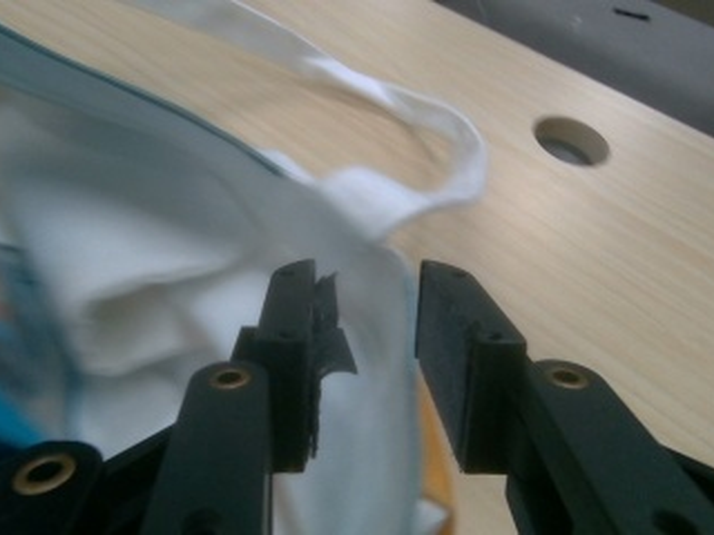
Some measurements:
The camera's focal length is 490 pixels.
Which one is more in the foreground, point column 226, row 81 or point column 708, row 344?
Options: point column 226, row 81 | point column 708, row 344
point column 708, row 344
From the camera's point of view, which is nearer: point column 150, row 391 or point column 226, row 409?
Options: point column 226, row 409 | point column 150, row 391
point column 226, row 409
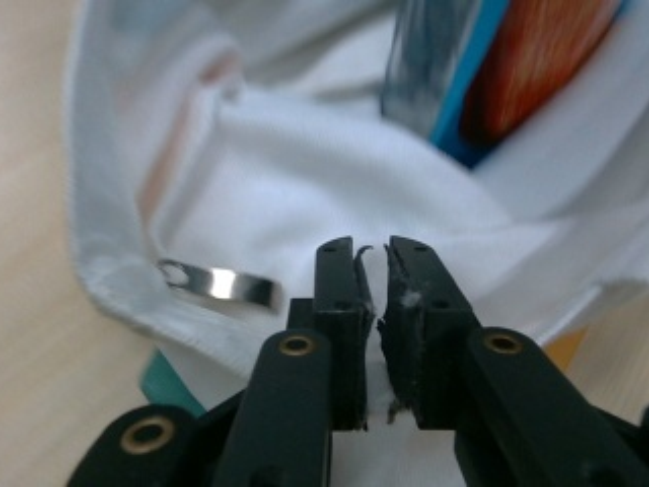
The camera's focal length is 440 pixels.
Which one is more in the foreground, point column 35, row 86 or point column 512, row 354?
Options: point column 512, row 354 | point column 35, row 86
point column 512, row 354
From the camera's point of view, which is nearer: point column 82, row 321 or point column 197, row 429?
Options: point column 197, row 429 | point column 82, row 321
point column 197, row 429
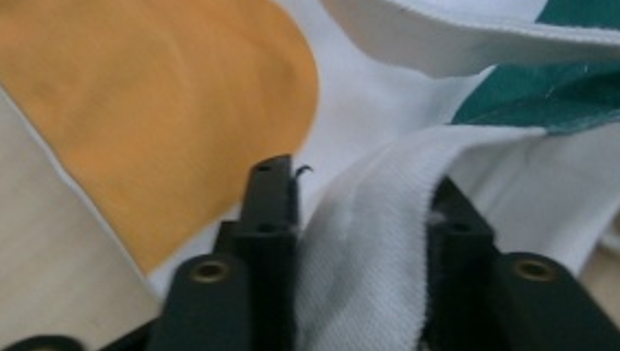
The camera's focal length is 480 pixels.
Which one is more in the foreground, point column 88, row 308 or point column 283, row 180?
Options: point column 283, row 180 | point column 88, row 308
point column 283, row 180
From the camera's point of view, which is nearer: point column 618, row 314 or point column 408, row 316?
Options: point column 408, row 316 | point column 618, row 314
point column 408, row 316
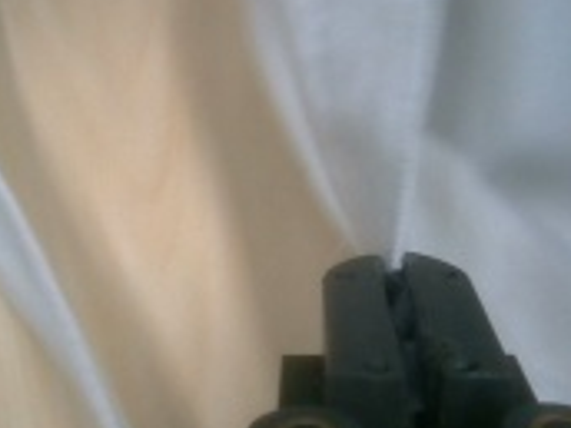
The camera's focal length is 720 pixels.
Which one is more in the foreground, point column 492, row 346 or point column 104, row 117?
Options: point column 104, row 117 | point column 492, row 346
point column 492, row 346
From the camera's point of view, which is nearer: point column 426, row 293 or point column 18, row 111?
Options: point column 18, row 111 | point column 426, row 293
point column 426, row 293
